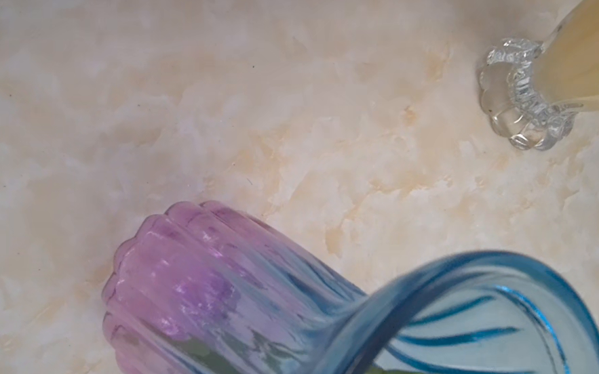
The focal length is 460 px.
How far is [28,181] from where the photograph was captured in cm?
27.4

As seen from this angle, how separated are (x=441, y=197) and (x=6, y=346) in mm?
306

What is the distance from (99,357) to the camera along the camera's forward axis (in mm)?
269

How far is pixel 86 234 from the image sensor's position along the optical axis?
278mm

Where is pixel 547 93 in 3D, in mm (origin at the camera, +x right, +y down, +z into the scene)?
(183, -65, 345)

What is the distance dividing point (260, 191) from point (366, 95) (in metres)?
0.11

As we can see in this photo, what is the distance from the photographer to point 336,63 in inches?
13.71

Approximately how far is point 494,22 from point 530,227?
0.545ft

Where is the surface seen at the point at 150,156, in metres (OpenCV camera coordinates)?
(-0.098, -0.018, 0.297)

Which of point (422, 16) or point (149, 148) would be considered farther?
point (422, 16)

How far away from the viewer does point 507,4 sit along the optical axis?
0.41 meters

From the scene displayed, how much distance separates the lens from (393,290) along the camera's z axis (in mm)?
89

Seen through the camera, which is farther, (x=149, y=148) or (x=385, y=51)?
(x=385, y=51)

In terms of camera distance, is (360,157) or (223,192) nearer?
(223,192)

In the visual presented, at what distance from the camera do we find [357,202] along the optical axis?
33.4 centimetres

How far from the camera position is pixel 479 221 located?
1.184 feet

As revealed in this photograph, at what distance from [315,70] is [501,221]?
0.607 feet

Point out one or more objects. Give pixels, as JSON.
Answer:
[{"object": "purple-blue vase", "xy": [174, 295]}]
